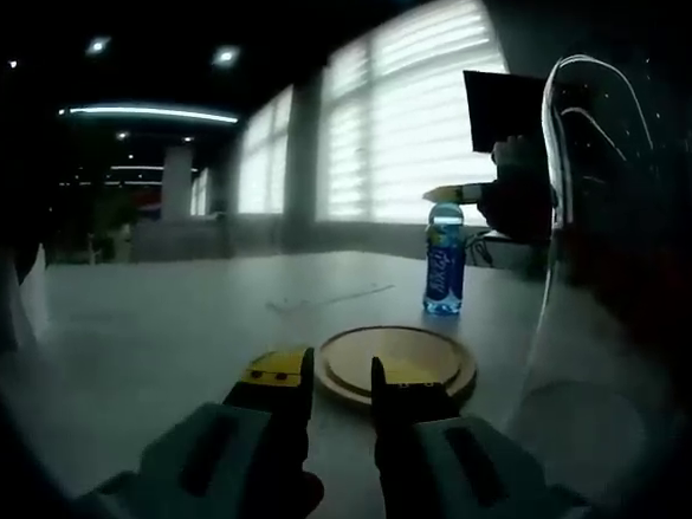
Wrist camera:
Distance from camera: which is greater, the surface at 304,183 or the surface at 412,329? Answer: the surface at 304,183
Work out how far the surface at 328,286 is from the camera's viewpoint. Answer: around 609 millimetres
Could you estimate how far the surface at 403,95 is from the camera? Answer: around 1558 millimetres
What depth would a depth sensor at the camera report for the surface at 489,376? Answer: around 207 millimetres
Is the gap between the camera and the surface at 376,255 smaller than 630 millimetres? Answer: no
